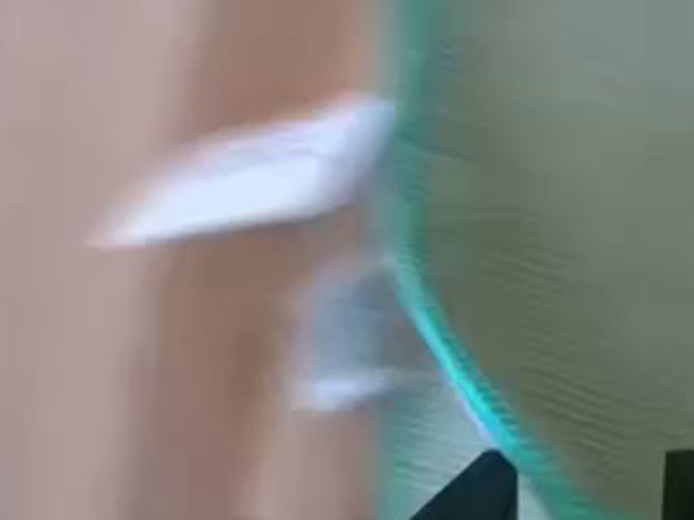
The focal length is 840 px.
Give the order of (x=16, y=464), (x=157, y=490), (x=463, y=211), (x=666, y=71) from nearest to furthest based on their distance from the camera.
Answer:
(x=666, y=71)
(x=463, y=211)
(x=157, y=490)
(x=16, y=464)

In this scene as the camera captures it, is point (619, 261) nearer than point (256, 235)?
Yes

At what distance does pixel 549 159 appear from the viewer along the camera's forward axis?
0.470 feet

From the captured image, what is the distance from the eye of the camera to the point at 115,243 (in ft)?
0.672

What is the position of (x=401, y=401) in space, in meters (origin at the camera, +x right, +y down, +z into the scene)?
(0.011, 0.027, 0.162)

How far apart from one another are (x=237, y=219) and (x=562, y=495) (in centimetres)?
8.8

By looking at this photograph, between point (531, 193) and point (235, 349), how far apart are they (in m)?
0.075

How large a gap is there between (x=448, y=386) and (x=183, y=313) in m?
0.066

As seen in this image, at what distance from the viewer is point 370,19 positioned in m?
0.163

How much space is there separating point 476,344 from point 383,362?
2.1 centimetres

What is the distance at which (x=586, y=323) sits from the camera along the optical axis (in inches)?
5.51

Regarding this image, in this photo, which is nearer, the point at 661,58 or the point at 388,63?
the point at 661,58

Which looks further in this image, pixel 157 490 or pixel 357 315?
pixel 157 490

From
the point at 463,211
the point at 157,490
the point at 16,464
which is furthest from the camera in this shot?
the point at 16,464

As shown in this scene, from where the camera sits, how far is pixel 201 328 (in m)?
0.191

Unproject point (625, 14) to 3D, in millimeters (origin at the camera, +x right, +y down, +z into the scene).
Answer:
(45, -40, 135)

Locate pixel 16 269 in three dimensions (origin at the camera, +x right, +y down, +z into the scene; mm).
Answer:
(-78, 3, 225)

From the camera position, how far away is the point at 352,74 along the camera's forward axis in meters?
0.166

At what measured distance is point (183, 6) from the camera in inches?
7.48

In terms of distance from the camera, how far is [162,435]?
0.653 ft

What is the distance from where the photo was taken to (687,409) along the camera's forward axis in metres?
0.130

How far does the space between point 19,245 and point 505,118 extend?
131mm
